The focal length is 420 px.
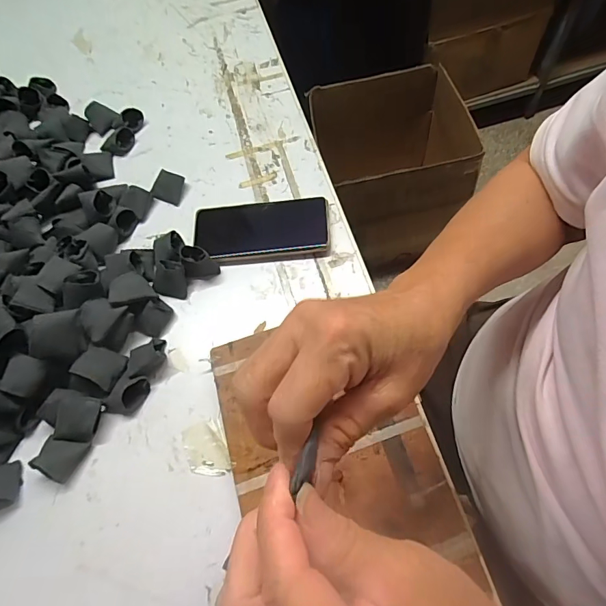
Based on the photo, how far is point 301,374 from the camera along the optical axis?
0.577 ft

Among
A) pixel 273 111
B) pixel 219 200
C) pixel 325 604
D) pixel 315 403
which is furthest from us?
pixel 273 111

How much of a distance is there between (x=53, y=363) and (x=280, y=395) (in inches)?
14.01

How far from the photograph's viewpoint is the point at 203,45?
658mm

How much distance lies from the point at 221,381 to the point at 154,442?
8.3 cm

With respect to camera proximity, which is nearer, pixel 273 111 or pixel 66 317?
pixel 66 317

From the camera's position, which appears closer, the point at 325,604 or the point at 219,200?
the point at 325,604

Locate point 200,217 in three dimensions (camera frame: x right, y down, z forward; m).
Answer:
(-0.124, -0.108, 0.520)

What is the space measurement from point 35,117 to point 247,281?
42.2 centimetres

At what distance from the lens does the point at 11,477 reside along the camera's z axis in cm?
43.5

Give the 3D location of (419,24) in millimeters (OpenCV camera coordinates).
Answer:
(341, -816, 1110)

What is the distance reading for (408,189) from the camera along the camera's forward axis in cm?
94.8

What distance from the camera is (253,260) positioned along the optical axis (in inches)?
19.41

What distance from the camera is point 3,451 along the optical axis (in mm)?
443

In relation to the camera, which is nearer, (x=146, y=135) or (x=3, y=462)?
(x=3, y=462)

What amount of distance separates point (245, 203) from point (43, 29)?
1.765 ft

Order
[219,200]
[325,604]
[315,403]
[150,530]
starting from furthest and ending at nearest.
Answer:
1. [219,200]
2. [150,530]
3. [315,403]
4. [325,604]

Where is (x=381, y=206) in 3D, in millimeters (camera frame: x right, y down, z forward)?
(196, -242, 993)

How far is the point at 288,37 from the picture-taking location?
102.8 centimetres

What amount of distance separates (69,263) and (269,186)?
9.44 inches

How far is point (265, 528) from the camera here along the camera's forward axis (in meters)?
0.16

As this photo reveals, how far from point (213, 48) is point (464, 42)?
78.1cm

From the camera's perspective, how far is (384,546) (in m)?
0.17
